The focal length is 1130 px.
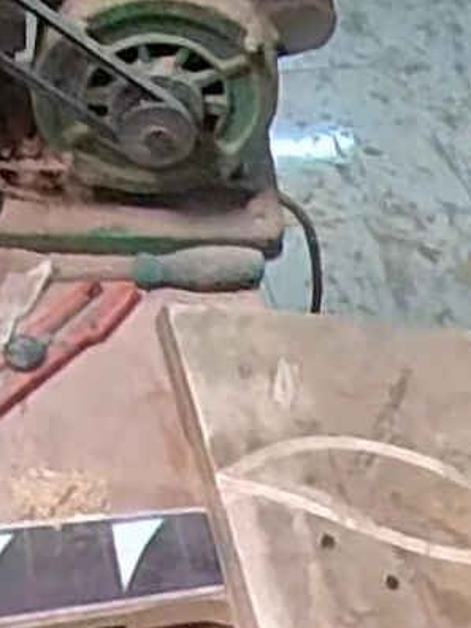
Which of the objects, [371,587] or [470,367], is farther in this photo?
[470,367]

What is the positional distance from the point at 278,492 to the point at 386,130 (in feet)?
4.75

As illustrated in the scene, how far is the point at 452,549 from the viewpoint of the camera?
0.57 metres

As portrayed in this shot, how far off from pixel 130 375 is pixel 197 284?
0.08m

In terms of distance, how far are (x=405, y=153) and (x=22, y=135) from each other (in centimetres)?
129.1

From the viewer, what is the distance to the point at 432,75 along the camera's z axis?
2050 mm

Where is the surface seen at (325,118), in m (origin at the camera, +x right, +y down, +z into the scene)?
(0.154, -0.335, 1.928)

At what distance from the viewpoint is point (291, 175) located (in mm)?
1824

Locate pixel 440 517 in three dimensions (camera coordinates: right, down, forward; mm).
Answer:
(103, 103, 585)

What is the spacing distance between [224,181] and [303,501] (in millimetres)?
232

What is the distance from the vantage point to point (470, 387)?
0.65 m

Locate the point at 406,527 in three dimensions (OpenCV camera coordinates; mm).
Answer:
(84, 105, 571)

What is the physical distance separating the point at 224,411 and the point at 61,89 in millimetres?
211

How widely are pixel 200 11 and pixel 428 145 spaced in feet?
4.48

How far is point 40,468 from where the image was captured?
59.6 centimetres

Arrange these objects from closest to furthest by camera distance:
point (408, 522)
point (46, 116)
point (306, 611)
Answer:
1. point (306, 611)
2. point (408, 522)
3. point (46, 116)

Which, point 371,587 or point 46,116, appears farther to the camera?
point 46,116

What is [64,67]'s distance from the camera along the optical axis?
622mm

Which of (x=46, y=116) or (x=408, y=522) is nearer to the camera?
(x=408, y=522)

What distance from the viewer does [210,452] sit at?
54.5 cm

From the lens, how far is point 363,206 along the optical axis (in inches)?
70.20

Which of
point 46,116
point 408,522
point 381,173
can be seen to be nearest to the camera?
point 408,522

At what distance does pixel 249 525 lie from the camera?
52.7cm
